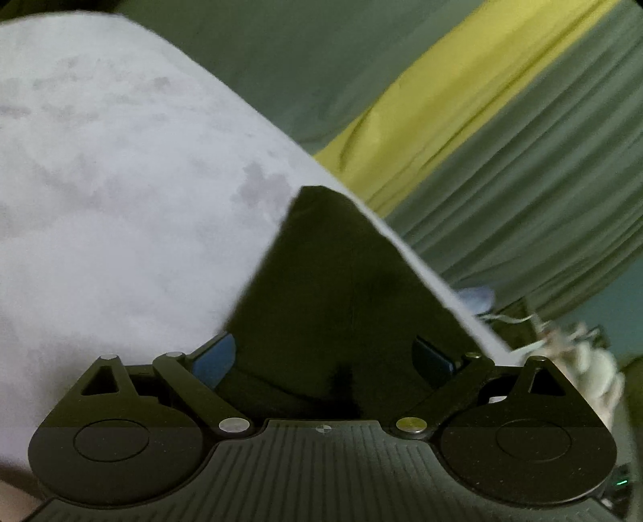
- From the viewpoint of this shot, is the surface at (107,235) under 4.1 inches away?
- Nope.
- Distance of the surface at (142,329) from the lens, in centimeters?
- 17.6 centimeters.
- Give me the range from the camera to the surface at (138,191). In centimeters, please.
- 22.6 centimeters.
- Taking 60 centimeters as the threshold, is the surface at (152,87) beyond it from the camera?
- Nope.
